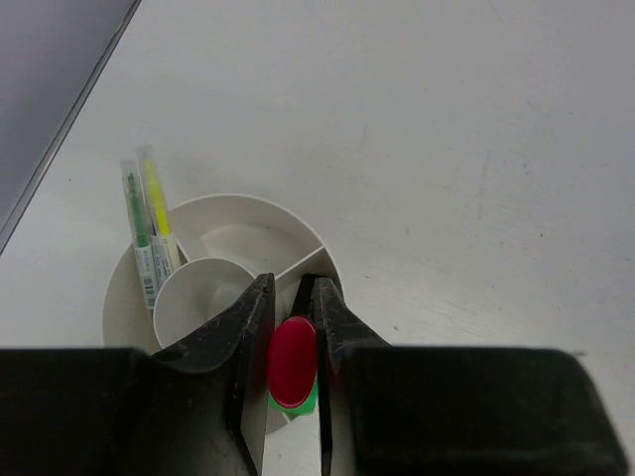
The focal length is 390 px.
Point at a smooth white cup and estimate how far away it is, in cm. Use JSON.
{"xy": [190, 288], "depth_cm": 23.9}
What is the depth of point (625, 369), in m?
0.303
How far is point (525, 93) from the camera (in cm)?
34.9
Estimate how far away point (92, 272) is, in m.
0.334
